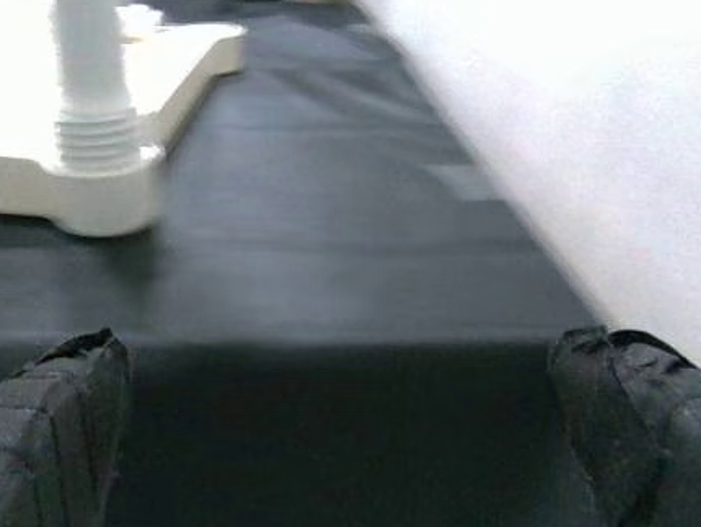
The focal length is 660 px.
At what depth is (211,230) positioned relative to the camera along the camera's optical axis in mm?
359

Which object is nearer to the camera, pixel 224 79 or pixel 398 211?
pixel 398 211

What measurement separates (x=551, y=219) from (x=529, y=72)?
10.8 centimetres

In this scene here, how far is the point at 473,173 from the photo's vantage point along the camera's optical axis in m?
0.464

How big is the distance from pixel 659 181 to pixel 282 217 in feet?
0.648

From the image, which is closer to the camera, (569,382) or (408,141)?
(569,382)

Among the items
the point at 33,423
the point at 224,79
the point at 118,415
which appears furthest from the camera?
the point at 224,79

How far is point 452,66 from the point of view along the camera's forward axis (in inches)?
25.53

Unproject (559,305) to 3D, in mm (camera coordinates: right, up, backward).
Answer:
(97, -20, -320)

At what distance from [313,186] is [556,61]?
0.582ft

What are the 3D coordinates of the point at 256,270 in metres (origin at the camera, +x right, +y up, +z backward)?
(-0.046, -0.004, -0.325)

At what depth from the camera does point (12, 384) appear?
7.7 centimetres

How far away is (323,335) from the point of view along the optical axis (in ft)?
0.918

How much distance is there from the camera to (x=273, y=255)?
34.1cm

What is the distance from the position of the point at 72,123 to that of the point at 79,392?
0.291 meters

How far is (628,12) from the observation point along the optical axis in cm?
37.3

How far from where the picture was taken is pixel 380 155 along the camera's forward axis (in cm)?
48.9

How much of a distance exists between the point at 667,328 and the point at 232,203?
24.6cm

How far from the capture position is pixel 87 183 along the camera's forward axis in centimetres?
33.5

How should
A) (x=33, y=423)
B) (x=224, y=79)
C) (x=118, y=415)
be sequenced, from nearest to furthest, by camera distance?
(x=33, y=423)
(x=118, y=415)
(x=224, y=79)

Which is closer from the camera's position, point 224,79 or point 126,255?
point 126,255

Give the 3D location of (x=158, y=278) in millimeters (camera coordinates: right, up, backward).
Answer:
(-92, -7, -311)
